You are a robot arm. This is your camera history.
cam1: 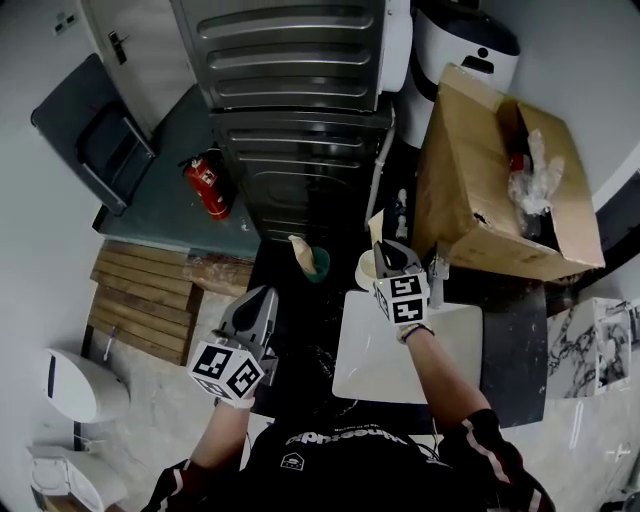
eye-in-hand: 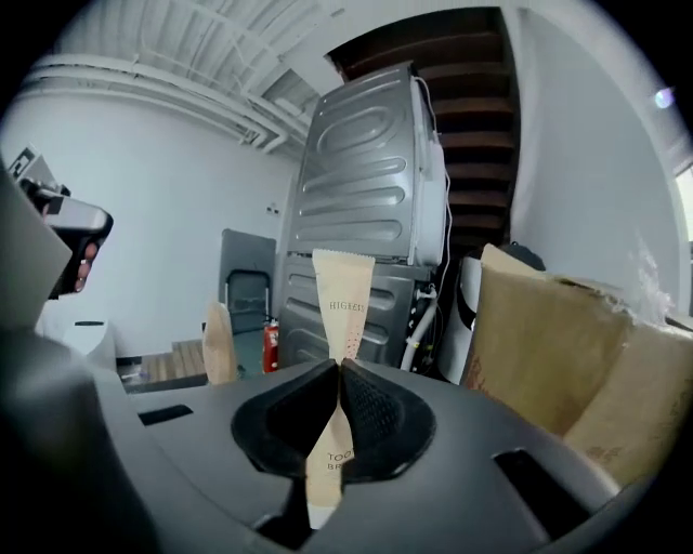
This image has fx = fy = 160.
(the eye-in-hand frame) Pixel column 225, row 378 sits 16.8 cm from the camera.
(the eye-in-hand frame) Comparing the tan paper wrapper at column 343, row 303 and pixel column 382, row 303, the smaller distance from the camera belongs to the tan paper wrapper at column 343, row 303.
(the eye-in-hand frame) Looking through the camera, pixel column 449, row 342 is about 86.8 cm away.
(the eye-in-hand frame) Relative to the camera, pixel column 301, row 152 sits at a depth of 205.0 cm.
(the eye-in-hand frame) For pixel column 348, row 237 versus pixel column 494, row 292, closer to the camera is pixel column 494, row 292.
